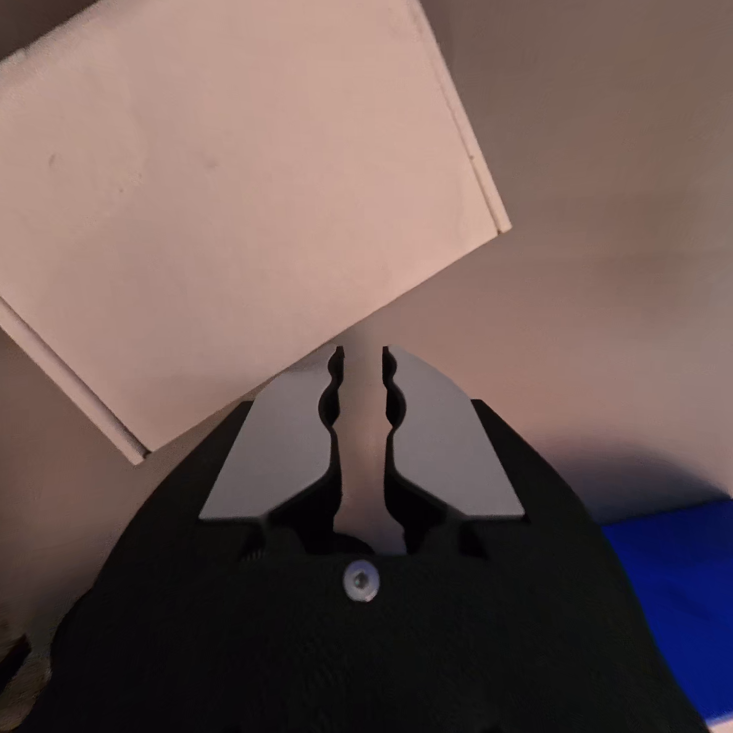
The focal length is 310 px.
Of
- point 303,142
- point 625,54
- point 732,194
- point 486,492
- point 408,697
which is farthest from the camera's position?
point 732,194

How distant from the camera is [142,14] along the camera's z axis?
3.11 inches

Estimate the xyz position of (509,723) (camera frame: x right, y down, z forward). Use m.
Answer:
(0.017, 0.043, 0.037)

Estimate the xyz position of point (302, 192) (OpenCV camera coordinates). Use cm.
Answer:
(-2.0, -5.4, 9.5)

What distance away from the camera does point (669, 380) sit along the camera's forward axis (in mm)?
206

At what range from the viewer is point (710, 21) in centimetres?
15.6

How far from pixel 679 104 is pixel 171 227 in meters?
0.255

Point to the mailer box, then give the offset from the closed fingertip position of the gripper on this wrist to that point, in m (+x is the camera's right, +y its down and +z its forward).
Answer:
(238, 198), offset (-0.037, -0.044, -0.053)

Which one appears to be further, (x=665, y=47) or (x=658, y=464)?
(x=658, y=464)

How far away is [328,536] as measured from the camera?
0.186 m

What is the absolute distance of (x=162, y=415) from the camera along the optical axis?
0.341 feet

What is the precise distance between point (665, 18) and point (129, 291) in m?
0.272

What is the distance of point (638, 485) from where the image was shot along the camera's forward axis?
223 mm

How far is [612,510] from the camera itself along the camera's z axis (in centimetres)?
22.5

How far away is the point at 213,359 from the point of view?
4.03 inches

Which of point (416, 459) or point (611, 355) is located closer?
point (416, 459)

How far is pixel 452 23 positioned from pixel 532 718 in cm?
22.2

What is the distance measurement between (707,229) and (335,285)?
9.25 inches
